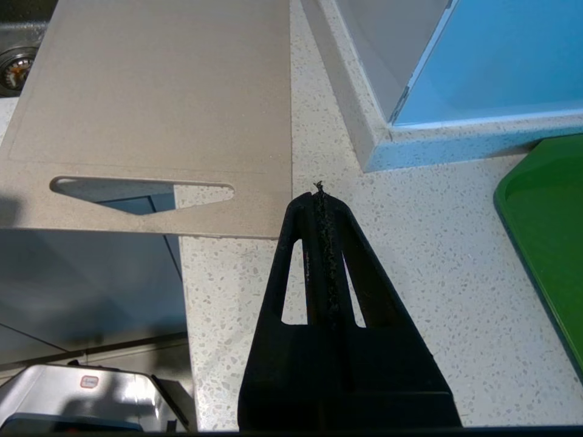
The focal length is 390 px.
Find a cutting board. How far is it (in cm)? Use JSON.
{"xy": [153, 104], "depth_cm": 37.6}
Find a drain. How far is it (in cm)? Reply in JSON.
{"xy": [7, 70], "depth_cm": 67.3}
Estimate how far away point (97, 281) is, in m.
0.596
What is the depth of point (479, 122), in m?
0.357
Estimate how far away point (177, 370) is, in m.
1.087
